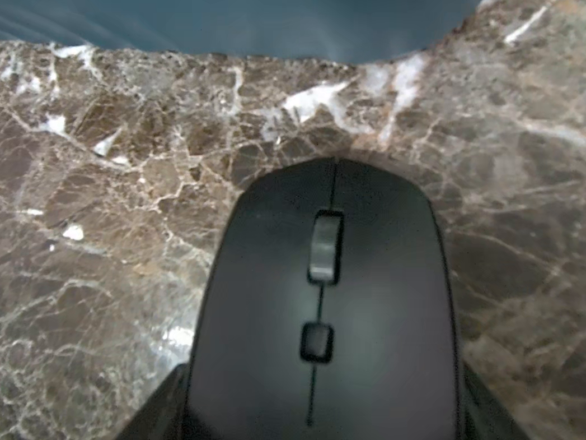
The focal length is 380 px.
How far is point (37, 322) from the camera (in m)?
0.128
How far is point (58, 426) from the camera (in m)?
0.121
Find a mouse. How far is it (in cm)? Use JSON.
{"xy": [323, 415], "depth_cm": 6.6}
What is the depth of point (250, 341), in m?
0.072
